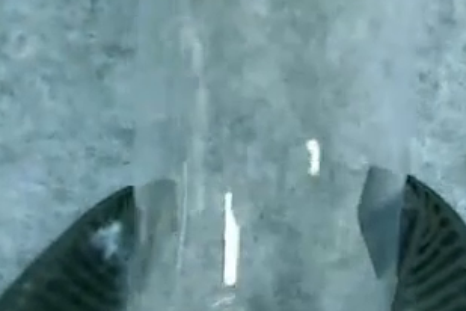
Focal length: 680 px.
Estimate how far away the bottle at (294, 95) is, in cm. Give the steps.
True size ≈ 4.9 cm
Endpoints: (141, 92), (410, 98)
Size in the image = √((410 - 141)² + (98 - 92)²) = 269 px
Depth = focal length · true size / size in the image = 680 · 4.9 / 269 = 12.4 cm
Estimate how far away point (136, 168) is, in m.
0.123
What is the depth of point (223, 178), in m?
0.118
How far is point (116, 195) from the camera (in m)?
0.114
